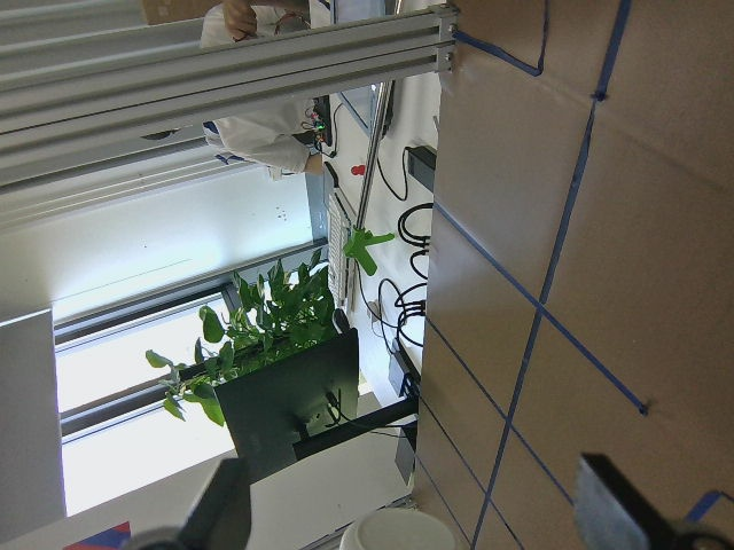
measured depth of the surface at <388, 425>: 49.6 inches.
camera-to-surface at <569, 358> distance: 23.4 inches.
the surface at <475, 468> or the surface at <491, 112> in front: The surface at <491, 112>.
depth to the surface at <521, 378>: 27.8 inches.
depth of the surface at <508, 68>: 21.0 inches.
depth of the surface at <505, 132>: 22.5 inches.
